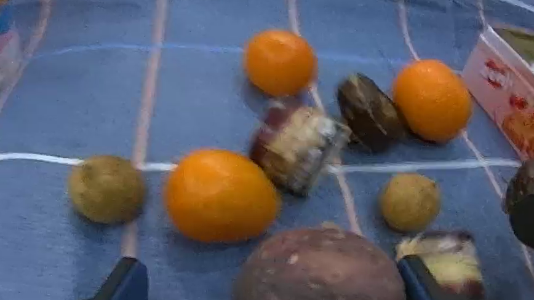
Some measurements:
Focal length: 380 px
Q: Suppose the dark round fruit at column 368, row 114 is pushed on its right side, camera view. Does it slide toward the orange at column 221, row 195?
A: Yes
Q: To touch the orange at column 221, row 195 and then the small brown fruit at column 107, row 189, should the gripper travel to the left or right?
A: Left
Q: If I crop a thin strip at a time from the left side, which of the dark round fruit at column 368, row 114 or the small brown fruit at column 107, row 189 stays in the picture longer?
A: The dark round fruit
